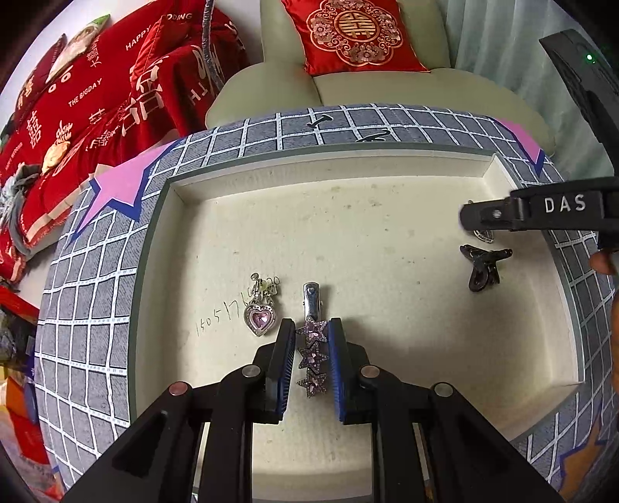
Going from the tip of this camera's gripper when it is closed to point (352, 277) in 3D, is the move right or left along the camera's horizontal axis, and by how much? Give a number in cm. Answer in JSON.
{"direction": "right", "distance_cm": 2.5}

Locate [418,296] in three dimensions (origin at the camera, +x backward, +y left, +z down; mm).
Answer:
(-135, -65, 20)

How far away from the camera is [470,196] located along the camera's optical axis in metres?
0.17

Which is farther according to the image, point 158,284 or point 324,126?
point 324,126

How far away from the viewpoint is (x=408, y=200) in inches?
6.61

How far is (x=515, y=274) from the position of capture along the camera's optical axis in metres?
0.14

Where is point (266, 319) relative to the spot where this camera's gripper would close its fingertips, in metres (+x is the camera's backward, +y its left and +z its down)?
(0.000, 0.026, -0.004)

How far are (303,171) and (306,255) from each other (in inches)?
2.66

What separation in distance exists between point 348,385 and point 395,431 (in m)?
0.03

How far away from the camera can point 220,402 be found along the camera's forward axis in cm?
5.9

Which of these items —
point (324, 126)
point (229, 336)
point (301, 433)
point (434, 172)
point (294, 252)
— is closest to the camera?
point (301, 433)

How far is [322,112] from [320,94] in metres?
0.34

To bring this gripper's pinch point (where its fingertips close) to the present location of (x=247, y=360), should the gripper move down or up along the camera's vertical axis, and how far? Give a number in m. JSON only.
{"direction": "down", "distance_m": 0.020}

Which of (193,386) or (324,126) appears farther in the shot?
(324,126)

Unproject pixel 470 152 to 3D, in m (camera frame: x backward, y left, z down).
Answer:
(-0.155, -0.135, -0.096)

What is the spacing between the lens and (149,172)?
0.22m

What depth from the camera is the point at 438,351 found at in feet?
0.39

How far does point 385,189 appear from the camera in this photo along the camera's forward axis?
0.570 feet

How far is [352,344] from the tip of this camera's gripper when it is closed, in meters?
0.04

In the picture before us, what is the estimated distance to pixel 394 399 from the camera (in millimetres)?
62

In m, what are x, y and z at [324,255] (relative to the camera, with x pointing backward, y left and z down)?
(-0.151, -0.008, -0.006)

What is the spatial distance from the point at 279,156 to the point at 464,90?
0.73 m

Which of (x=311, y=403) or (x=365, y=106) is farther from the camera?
(x=365, y=106)

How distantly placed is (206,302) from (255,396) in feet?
0.30

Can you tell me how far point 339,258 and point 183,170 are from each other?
19.2 cm

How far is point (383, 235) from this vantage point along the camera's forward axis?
155mm

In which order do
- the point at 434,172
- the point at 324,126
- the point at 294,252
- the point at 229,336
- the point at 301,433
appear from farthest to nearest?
the point at 324,126 → the point at 434,172 → the point at 294,252 → the point at 229,336 → the point at 301,433
